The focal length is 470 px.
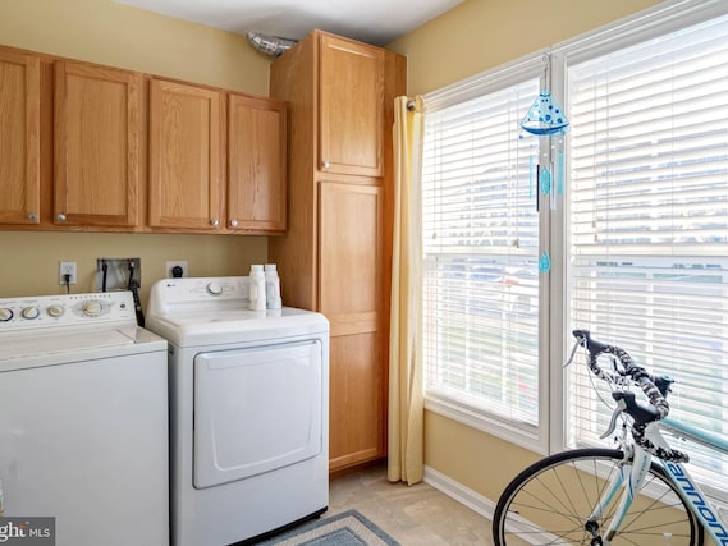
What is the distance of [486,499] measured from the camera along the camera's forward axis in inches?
91.8

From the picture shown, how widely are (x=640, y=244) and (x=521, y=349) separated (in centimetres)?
70

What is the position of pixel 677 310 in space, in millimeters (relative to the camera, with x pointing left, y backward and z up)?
(-1100, -1627, -131)

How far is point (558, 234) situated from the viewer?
1.98m

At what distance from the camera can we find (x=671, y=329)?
1.64 metres

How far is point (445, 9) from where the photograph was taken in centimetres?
252

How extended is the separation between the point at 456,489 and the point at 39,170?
2.51 meters

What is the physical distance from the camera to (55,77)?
210 centimetres

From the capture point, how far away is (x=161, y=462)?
76.6 inches

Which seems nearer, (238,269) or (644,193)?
(644,193)

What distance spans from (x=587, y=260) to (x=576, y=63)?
81 cm

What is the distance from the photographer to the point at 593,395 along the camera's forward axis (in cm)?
189

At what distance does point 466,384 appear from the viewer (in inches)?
96.8

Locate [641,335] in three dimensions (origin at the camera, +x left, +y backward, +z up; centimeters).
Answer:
(-103, -173, -23)

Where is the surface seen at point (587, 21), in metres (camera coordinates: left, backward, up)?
(-0.90, -1.88, 1.02)

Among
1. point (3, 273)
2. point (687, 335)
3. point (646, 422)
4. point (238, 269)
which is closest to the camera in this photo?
point (646, 422)

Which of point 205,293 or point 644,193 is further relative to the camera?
point 205,293

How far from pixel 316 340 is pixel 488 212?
1.06 metres

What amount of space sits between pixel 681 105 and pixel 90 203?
243cm

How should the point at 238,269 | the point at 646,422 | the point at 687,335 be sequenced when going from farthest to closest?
the point at 238,269 → the point at 687,335 → the point at 646,422

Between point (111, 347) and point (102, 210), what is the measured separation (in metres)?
0.72

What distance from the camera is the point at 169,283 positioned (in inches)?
98.1

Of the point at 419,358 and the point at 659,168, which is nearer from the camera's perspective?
the point at 659,168
